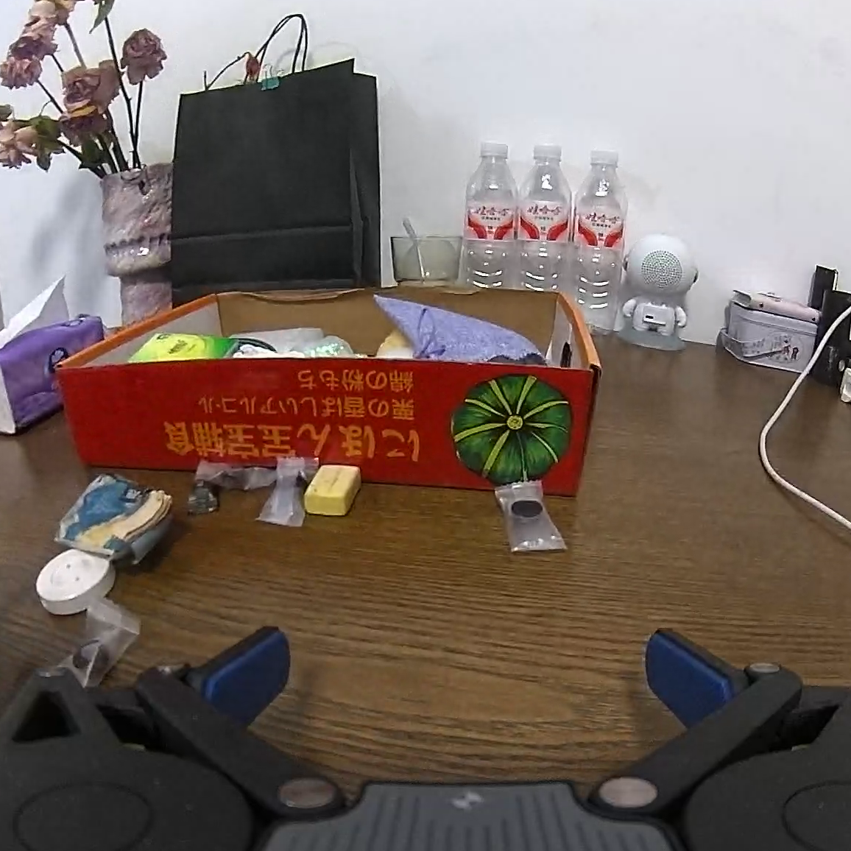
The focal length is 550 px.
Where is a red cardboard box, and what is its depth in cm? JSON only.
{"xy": [328, 429], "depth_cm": 27.7}
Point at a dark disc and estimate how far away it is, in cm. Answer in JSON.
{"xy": [526, 507], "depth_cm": 26.5}
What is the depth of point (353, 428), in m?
0.276
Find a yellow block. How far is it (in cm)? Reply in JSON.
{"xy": [333, 489], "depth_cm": 26.6}
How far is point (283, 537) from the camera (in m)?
0.250
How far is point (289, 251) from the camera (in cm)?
56.0
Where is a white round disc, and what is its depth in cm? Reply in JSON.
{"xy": [74, 581], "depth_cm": 19.6}
